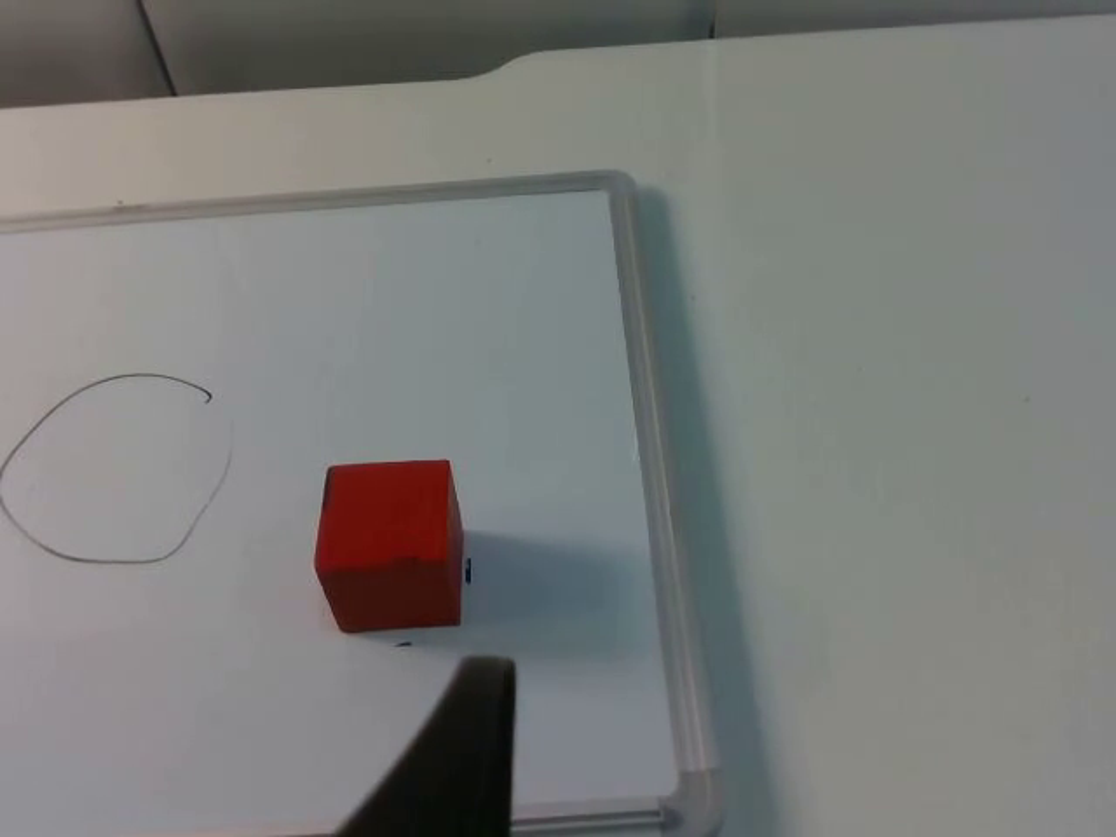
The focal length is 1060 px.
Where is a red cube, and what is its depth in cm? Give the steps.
Location: (389, 527)
Edges: (384, 464), (392, 628)
Span in pixels = √((392 − 384)² + (628 − 464)²) = 164 px
Real span ≈ 6.6 cm
Depth = focal length × real span / span in pixels = 1060 × 6.6 / 164 = 42.7 cm
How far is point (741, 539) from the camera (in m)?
0.46
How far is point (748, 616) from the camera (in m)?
0.44
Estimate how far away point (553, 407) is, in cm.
51.1
